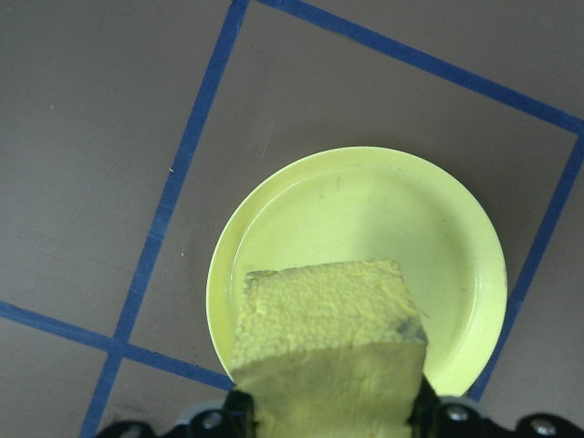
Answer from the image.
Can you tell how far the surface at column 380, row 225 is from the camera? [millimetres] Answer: ~270 mm
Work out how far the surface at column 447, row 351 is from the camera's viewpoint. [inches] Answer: ~11.1 in
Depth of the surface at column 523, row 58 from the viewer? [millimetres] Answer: ~266 mm
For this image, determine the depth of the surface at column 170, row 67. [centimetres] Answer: ~25.5 cm
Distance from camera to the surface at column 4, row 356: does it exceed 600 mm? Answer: no
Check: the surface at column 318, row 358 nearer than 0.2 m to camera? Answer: yes
